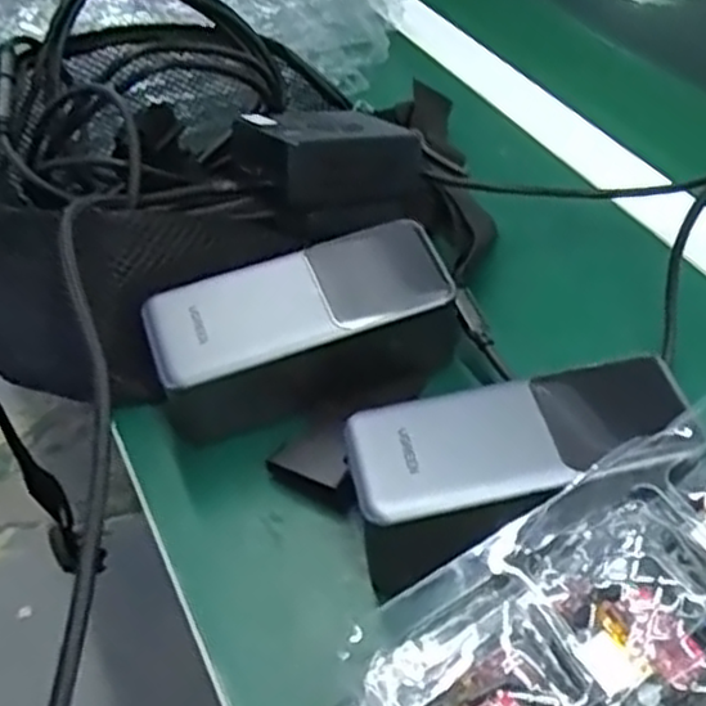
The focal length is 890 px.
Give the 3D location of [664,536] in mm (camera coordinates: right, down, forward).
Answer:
(99, 58, 275)

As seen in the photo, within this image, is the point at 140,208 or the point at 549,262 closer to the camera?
the point at 140,208

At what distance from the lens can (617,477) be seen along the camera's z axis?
11.20 inches

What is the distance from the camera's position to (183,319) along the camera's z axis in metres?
0.386

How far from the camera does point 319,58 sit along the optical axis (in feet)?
2.094

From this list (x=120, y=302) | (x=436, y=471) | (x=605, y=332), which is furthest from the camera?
(x=605, y=332)

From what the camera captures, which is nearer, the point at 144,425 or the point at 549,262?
the point at 144,425

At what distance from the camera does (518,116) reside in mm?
703

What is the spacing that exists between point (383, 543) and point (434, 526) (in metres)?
0.019

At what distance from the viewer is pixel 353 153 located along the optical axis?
0.452 m

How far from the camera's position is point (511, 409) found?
33.4 centimetres

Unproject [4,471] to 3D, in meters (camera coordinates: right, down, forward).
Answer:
(-0.512, 0.174, 1.353)

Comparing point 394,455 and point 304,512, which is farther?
point 304,512

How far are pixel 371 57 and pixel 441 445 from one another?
1.259ft

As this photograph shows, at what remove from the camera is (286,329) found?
1.232 feet

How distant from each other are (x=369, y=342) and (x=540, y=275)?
0.131 m

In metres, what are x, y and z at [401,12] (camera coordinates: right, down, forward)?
(0.036, -0.246, 0.635)

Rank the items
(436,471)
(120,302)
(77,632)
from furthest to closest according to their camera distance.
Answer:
1. (120,302)
2. (436,471)
3. (77,632)

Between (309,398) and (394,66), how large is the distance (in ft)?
1.053

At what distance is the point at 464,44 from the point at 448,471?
1.501 feet

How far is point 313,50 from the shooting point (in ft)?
2.089

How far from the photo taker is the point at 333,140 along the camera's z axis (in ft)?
1.440

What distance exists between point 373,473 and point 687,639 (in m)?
0.119
